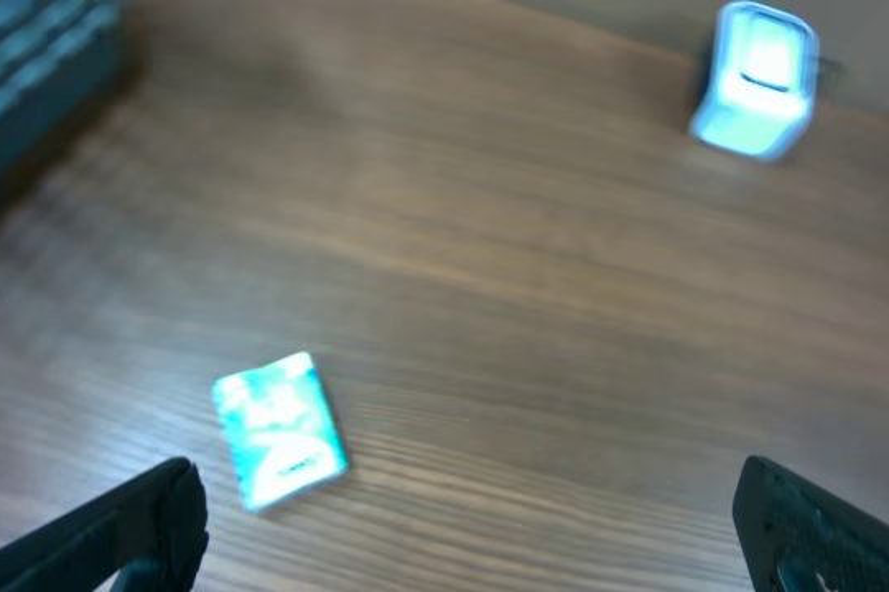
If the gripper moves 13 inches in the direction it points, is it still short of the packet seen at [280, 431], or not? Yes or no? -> no
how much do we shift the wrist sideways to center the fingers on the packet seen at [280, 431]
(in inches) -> left: 4.1
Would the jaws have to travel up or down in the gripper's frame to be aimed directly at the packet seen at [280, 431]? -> down
